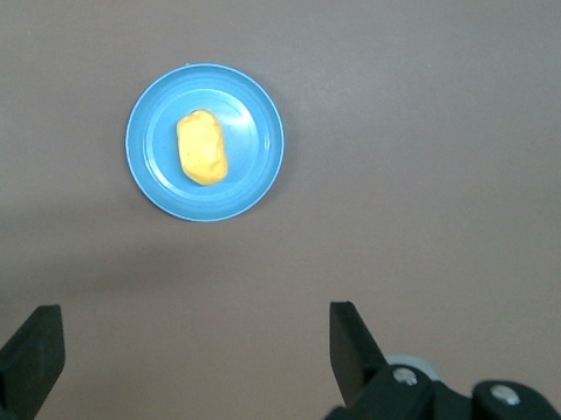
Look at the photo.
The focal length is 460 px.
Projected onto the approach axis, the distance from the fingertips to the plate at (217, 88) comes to 42 cm.
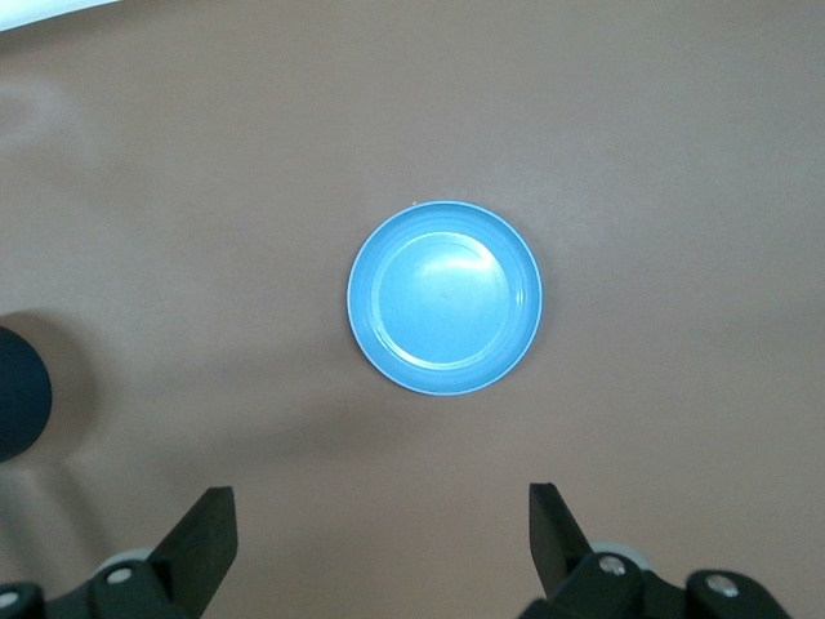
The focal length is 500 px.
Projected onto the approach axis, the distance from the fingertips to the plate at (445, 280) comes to 36 cm.
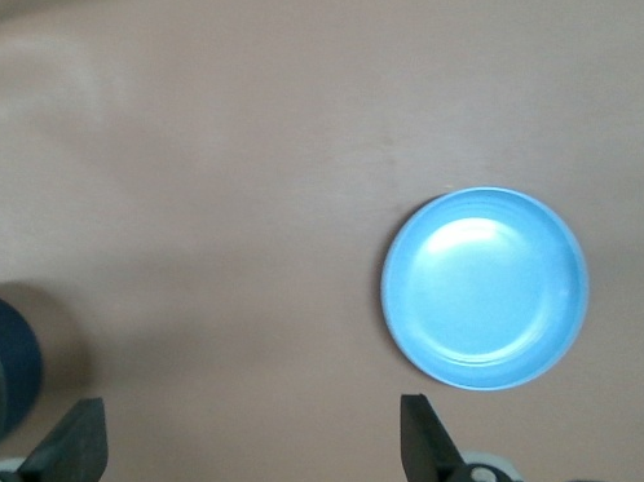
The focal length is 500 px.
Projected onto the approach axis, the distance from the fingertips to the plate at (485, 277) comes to 33 cm.
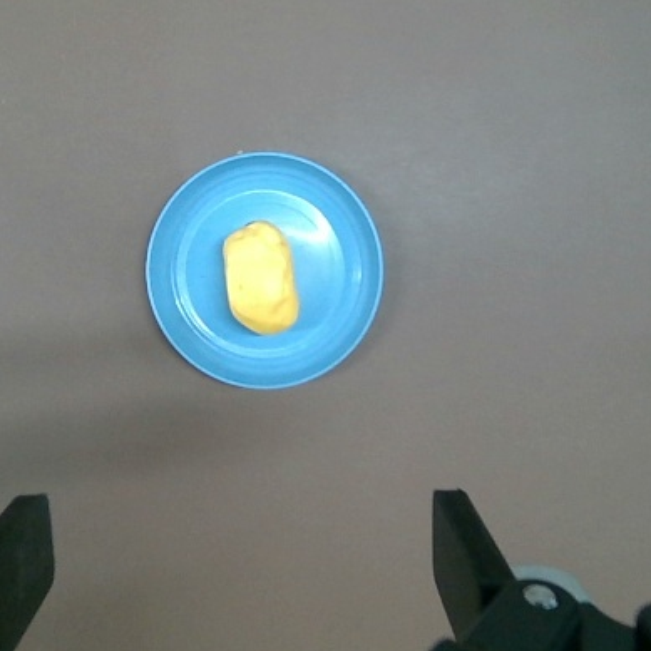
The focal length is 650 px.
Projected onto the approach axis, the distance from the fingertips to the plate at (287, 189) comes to 40 cm.
